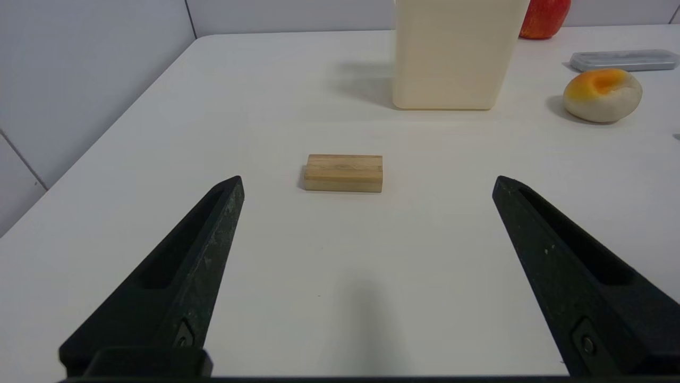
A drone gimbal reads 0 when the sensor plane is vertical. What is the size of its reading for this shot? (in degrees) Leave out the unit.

42

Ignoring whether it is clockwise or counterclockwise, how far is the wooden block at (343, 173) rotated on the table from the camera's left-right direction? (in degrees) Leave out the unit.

7

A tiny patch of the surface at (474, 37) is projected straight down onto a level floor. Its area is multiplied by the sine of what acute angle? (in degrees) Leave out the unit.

5

